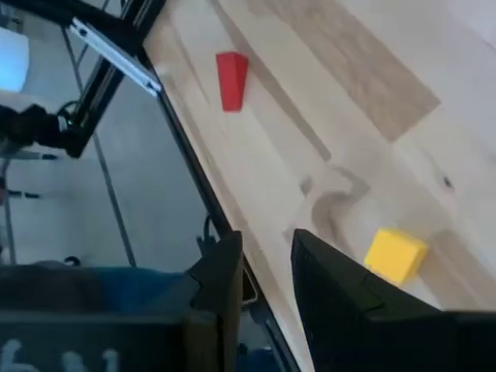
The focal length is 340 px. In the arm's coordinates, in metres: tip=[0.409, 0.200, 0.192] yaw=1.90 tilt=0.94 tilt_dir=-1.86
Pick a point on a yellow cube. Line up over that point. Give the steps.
Yellow cube: pixel (398, 251)
Where the gripper would land: (450, 238)
Offset right in the image ≈ -0.024 m
Offset up in the image ≈ -0.009 m
Image right, in the arm's axes = (cos(yaw), sin(yaw)) = (cos(1.90), sin(1.90)) = (-0.323, 0.946)
Image up, in the arm's axes = (-sin(yaw), cos(yaw)) = (-0.946, -0.323)
Move = offset right × image right + offset up × image up = -0.024 × (-0.323, 0.946) + (-0.009) × (-0.946, -0.323) = (0.016, -0.020) m
Goal = tip + move = (0.409, 0.200) + (0.016, -0.020) = (0.425, 0.180) m
Distance to move = √(0.016² + (-0.020)²) = 0.026 m
Already lined up (within 0.02 m)? 0.026 ≥ 0.02, so no
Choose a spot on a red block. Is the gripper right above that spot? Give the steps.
Red block: pixel (233, 61)
Where the gripper would land: (450, 238)
Offset right in the image ≈ -0.186 m
Offset up in the image ≈ 0.190 m
Image right, in the arm's axes = (cos(yaw), sin(yaw)) = (cos(1.90), sin(1.90)) = (-0.323, 0.946)
Image up, in the arm's axes = (-sin(yaw), cos(yaw)) = (-0.946, -0.323)
Move = offset right × image right + offset up × image up = -0.186 × (-0.323, 0.946) + 0.190 × (-0.946, -0.323) = (-0.120, -0.237) m
Goal = tip + move = (0.409, 0.200) + (-0.120, -0.237) = (0.289, -0.037) m
Distance to move = √((-0.120)² + (-0.237)²) = 0.266 m
Lined up (within 0.02 m)? 0.266 ≥ 0.02, so no
